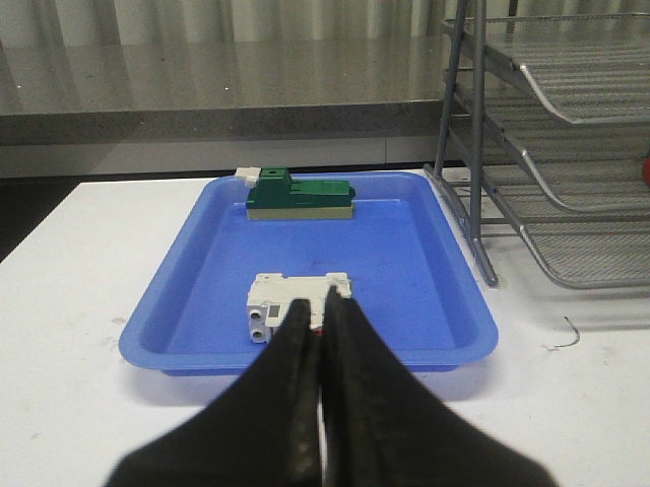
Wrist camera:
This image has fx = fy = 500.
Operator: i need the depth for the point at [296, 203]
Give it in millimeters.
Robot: 550 mm
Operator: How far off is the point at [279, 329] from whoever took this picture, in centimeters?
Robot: 10.6 cm
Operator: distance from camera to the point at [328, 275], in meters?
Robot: 0.394 m
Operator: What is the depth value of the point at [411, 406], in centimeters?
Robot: 7.4 cm
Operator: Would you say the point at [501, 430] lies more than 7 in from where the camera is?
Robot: Yes
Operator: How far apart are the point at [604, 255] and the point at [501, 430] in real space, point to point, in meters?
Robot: 0.241 m
